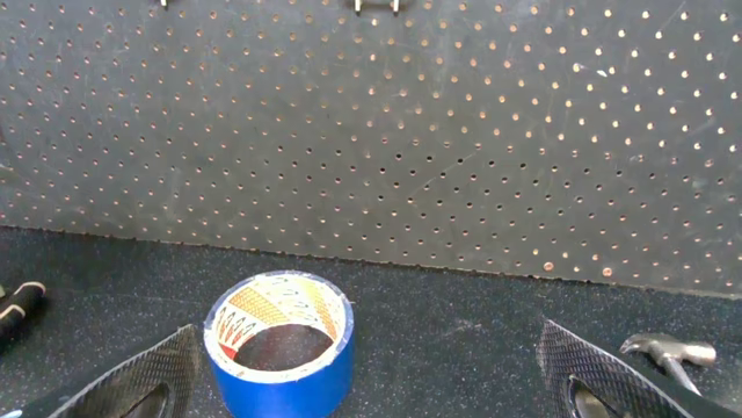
Does the end effector need a leftward or rightward shift to align with the pegboard at (472, 135)? Answer: right
Where does the tape roll at (279, 300) sit laterally compared with the fingertips? Answer: 0.068 m left
After going 0.1 m forward, am I still short of the tape roll at (279, 300)? Yes or no? Answer: yes
